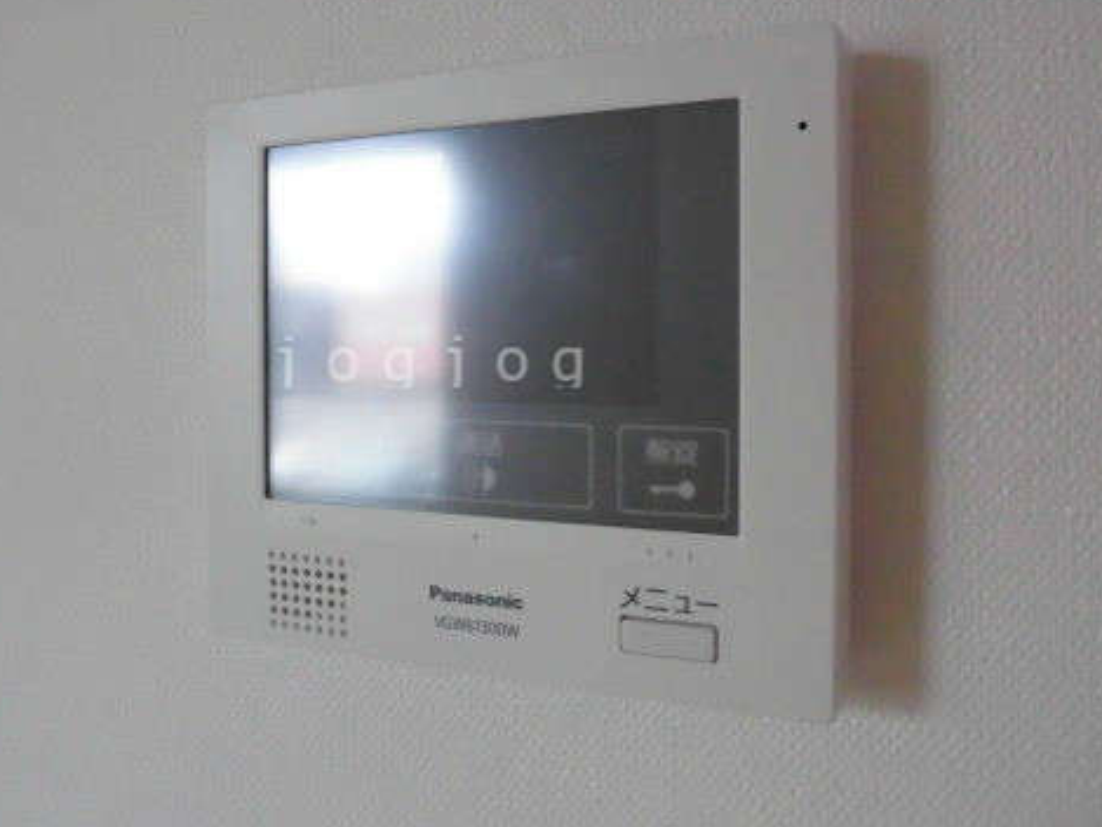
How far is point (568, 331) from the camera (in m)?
0.264
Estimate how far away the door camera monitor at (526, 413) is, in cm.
27.6
